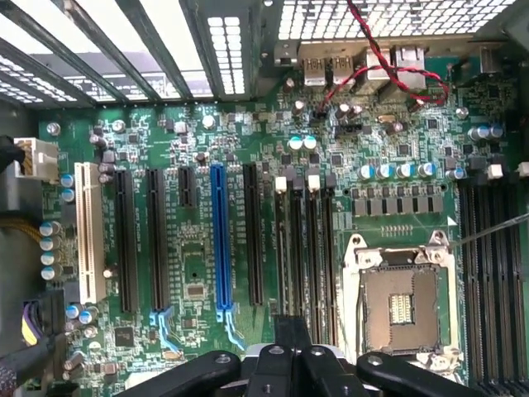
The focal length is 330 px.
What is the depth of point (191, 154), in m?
0.213
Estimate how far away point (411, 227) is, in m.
0.216
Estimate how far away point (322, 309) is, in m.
0.212
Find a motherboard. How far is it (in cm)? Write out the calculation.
Pixel: (202, 221)
Edges: (44, 235), (478, 219)
Size in pixels = √((478 − 44)² + (235 − 219)²) = 434 px
Real size ≈ 28.1 cm
Depth = focal length × real size ÷ size in pixels = 330 × 28.1 ÷ 434 = 21.4 cm
